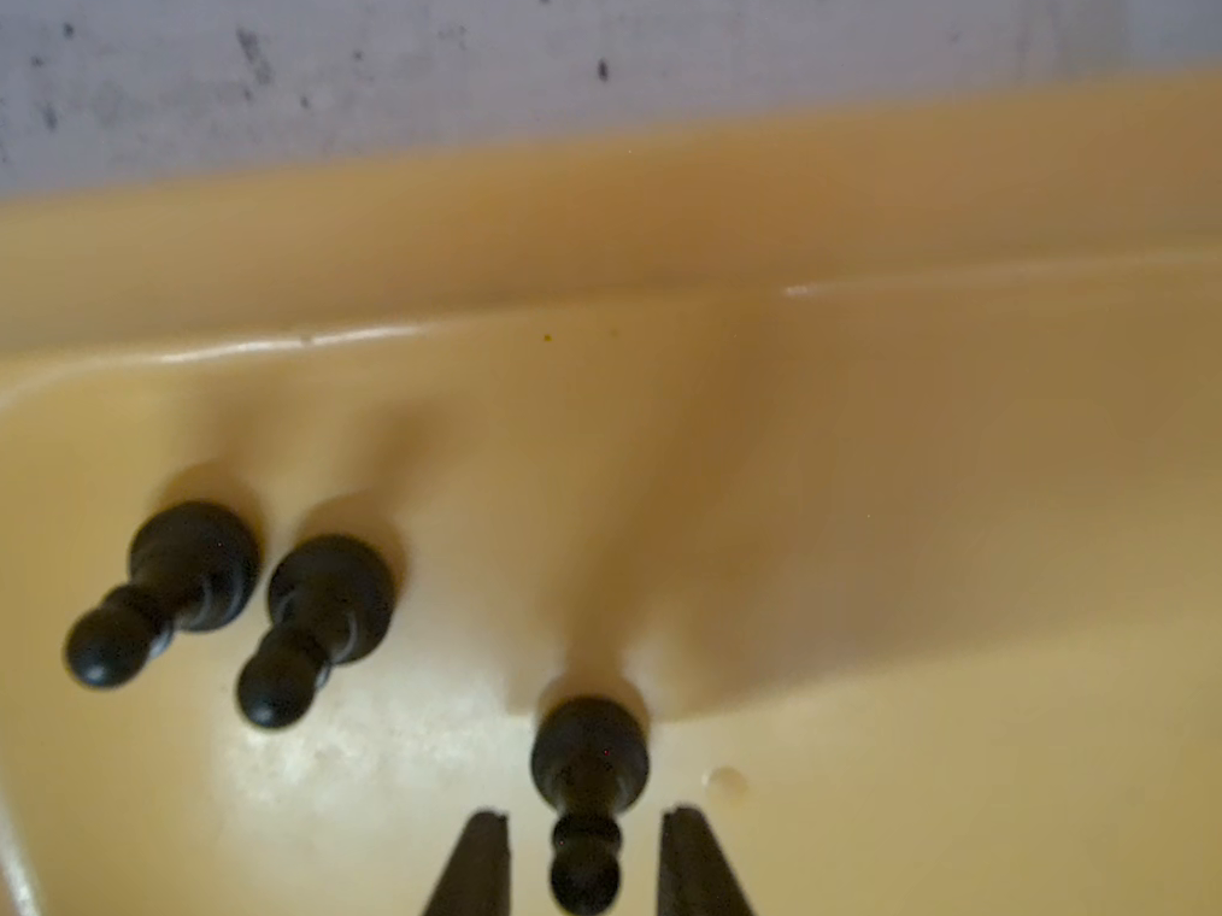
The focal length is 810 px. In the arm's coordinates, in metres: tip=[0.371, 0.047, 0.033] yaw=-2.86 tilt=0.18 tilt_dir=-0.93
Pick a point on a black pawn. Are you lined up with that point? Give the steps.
Black pawn: pixel (328, 588)
Spot straight below the gripper: (574, 856)
Error right in the picture: about -0.030 m
Error up in the picture: about 0.026 m
Picture right, in the arm's axes = (cos(yaw), sin(yaw)) = (cos(-2.86), sin(-2.86)) = (-0.961, -0.278)
Picture up, in the arm's axes = (-sin(yaw), cos(yaw)) = (0.278, -0.961)
Move = error right * picture right + error up * picture up = -0.030 * (-0.961, -0.278) + 0.026 * (0.278, -0.961) = (0.036, -0.017) m
Target = tip + move = (0.371, 0.047) + (0.036, -0.017) = (0.407, 0.030) m
Distance to move = sqrt(0.036^2 + (-0.017)^2) = 0.040 m
Lined up (within 0.02 m)? 0.040 >= 0.02, so no
